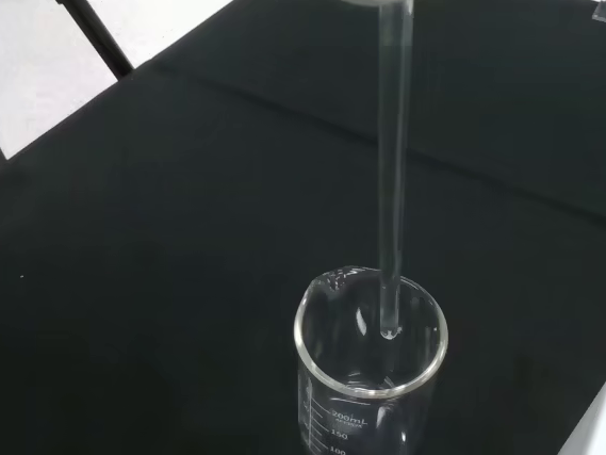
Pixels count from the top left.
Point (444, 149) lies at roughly 0.519 meters from the camera.
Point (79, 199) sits 0.479 meters from the camera.
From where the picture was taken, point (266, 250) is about 0.444 meters away.
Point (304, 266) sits 0.433 meters from the camera.
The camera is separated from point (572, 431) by 0.352 meters.
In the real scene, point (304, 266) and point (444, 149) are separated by 0.167 meters, point to point.
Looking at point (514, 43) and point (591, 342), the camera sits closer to point (591, 342).
